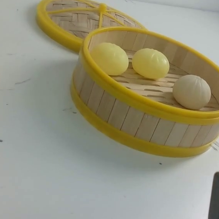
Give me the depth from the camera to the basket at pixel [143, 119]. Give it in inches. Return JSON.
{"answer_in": 15}

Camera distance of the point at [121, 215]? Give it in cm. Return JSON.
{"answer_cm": 33}

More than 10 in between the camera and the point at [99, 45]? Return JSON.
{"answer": true}

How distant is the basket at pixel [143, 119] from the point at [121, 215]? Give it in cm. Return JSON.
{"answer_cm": 11}

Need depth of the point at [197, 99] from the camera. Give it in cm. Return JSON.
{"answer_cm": 45}

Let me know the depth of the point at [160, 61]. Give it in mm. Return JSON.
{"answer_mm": 484}

